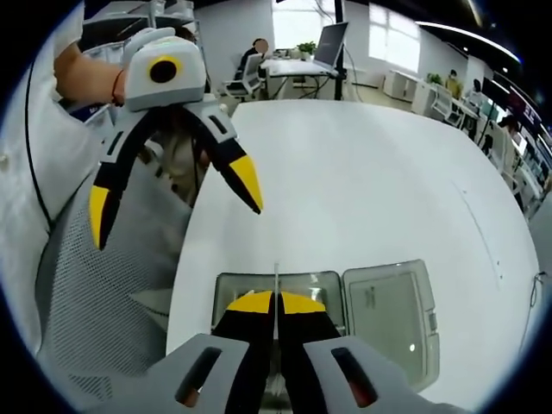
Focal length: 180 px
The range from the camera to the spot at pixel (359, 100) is 264.1cm.
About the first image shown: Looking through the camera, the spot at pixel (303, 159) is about 34.1cm away.
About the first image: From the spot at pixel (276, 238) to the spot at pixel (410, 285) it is 18.1cm.
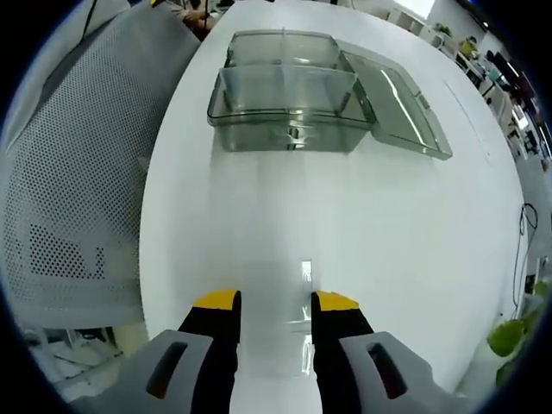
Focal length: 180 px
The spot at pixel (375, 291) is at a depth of 12.1cm.
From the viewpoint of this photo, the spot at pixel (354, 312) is 6.9cm away.
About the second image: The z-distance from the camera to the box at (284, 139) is 12.6cm.
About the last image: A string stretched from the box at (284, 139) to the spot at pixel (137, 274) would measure 17.7cm.
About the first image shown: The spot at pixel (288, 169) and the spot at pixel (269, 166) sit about 3.6cm from each other.
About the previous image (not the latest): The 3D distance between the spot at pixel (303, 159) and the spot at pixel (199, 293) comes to 28.9cm.
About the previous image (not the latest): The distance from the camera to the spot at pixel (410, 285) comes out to 15.3cm.
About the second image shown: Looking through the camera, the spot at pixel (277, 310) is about 11.8cm away.
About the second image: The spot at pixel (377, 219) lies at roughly 13.4cm from the camera.
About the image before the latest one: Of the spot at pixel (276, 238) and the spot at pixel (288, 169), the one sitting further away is the spot at pixel (288, 169).
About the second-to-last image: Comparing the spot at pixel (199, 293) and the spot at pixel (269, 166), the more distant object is the spot at pixel (269, 166).
